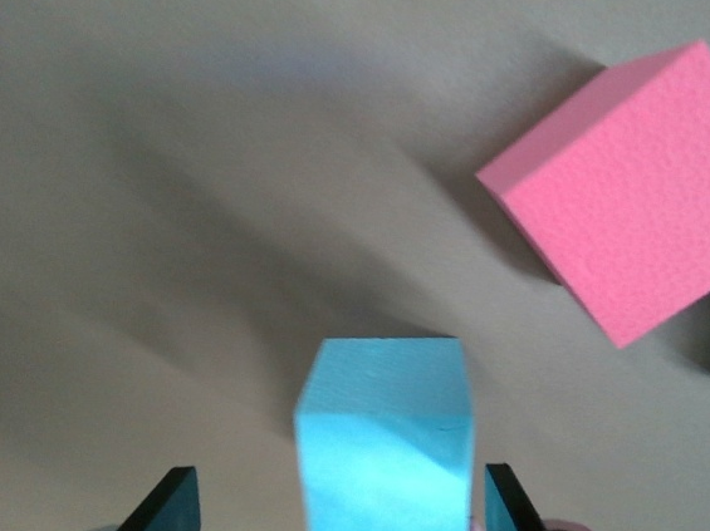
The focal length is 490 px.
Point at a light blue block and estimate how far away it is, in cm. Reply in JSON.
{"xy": [385, 411], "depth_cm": 16.2}
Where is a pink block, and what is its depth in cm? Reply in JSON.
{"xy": [639, 188], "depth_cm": 12.7}
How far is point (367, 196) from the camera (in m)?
0.191
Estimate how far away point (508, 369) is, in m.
0.213
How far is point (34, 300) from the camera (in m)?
0.218
